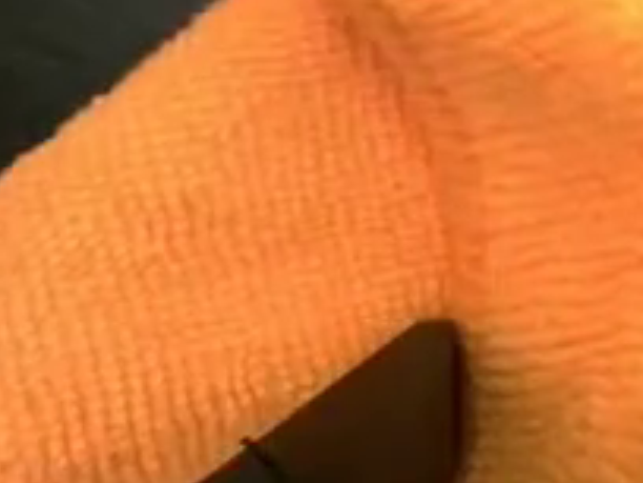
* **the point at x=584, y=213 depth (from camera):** 100 millimeters
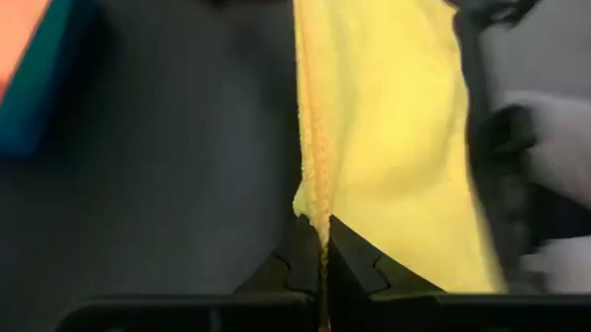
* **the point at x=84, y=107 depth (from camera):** 354 millimeters
